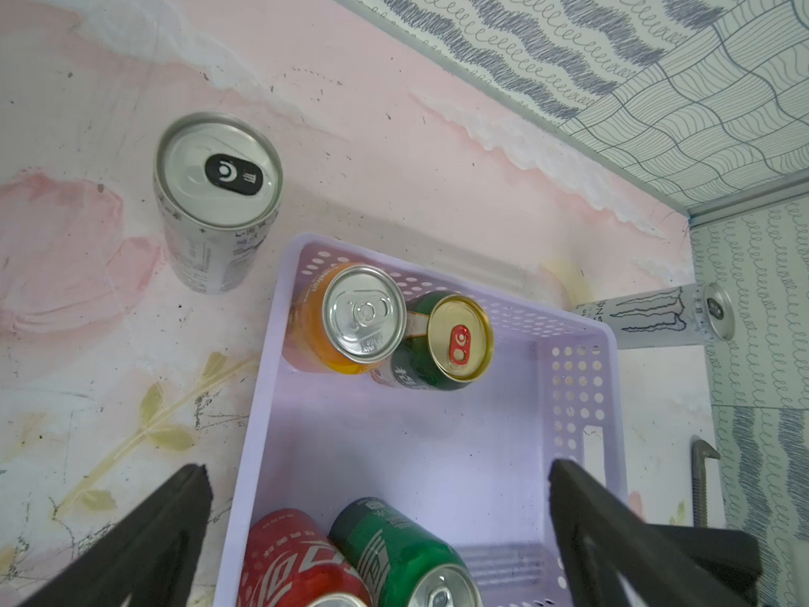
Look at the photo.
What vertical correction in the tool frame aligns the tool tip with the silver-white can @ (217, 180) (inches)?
2.1 inches up
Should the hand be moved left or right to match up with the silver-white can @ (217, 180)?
left
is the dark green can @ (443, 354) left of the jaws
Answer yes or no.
no
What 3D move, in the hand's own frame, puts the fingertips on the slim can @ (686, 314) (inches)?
11.8 inches to the right, 3.7 inches down, 9.1 inches forward
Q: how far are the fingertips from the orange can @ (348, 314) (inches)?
about 4.6 inches
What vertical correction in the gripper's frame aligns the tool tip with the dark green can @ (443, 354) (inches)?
2.2 inches down
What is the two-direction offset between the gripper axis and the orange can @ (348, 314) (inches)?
0.7 inches to the left, 0.8 inches down
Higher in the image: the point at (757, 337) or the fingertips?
the point at (757, 337)
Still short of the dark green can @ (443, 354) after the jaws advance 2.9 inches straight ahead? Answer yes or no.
yes
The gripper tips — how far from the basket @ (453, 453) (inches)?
about 11.1 inches
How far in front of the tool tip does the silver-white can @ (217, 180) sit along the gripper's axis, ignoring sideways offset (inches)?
about 3.9 inches
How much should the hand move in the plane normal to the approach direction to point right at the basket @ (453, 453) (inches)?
2.9 inches to the right, 8.2 inches down
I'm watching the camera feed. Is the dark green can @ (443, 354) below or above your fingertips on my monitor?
above
